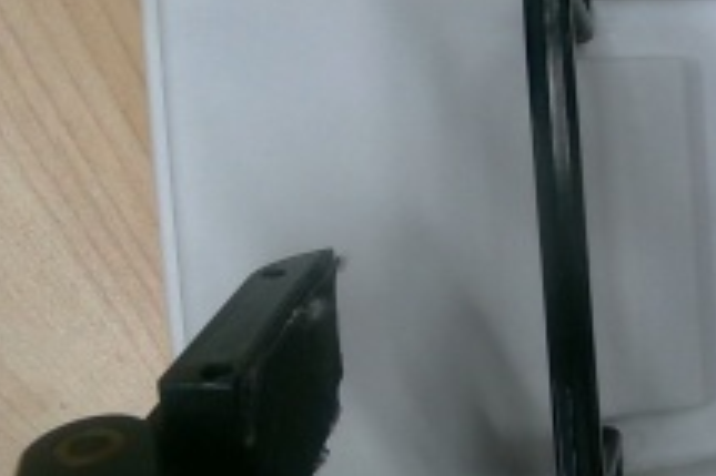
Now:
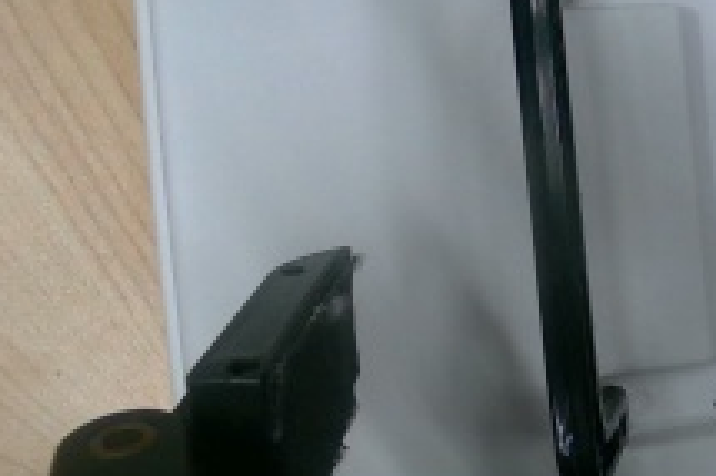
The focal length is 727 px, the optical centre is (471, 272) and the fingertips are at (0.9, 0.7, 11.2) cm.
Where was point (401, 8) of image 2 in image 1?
[414, 49]
